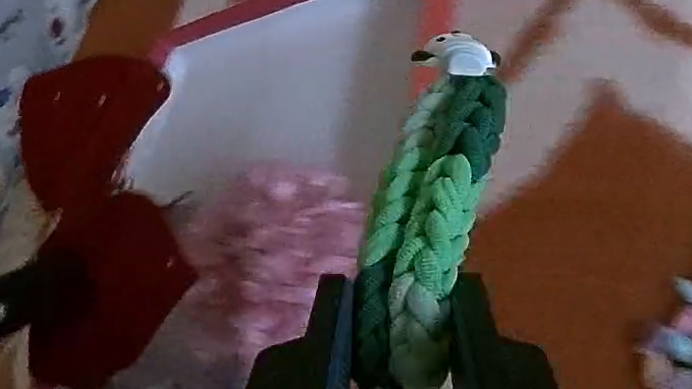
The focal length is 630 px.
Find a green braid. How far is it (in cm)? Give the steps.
Position in the image: (433, 227)
Opposite edges: (366, 215), (470, 239)
Span in the image = sqrt((470 - 366)^2 + (239 - 215)^2) = 107 px
Real span ≈ 2.0 cm
Depth = focal length * real span / span in the image = 630 * 2.0 / 107 = 11.8 cm
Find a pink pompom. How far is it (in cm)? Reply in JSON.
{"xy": [270, 247], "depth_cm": 23.6}
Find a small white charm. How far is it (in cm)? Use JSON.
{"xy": [456, 54], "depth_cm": 14.0}
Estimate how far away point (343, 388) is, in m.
0.091
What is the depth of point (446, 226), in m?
0.109
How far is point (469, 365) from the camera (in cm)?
8.7
